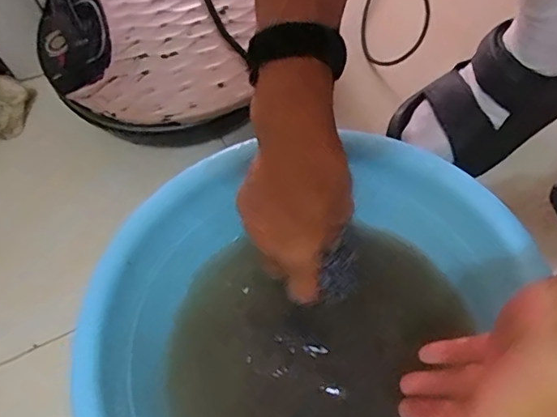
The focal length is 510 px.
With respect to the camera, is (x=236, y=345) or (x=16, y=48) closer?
(x=236, y=345)

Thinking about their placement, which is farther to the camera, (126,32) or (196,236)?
(126,32)

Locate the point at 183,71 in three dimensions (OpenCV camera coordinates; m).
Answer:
(-0.088, -0.128, 0.491)

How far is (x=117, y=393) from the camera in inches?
14.43

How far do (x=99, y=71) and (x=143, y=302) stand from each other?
0.777 ft

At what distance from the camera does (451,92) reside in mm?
537

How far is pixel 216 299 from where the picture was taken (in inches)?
17.64

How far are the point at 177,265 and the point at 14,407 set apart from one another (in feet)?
0.668

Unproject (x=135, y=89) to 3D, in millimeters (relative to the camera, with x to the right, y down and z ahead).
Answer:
(-133, -111, 493)

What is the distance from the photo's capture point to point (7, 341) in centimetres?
49.4

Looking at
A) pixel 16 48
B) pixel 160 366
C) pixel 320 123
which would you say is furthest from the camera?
pixel 16 48

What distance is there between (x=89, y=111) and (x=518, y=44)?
0.401 m

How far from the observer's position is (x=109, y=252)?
1.250 feet

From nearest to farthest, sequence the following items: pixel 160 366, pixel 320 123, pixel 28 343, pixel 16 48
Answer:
pixel 320 123 < pixel 160 366 < pixel 28 343 < pixel 16 48

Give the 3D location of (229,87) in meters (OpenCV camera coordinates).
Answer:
(-0.045, -0.114, 0.493)

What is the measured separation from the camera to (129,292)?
1.275 feet

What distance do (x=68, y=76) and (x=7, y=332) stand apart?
251 millimetres

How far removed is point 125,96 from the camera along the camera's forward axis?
0.493 meters

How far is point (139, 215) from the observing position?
394 millimetres

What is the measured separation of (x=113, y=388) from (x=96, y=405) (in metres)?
0.016

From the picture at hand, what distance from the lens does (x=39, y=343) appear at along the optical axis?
1.609 ft

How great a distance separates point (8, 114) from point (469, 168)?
50.3 centimetres

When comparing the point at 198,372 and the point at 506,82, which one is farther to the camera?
the point at 506,82
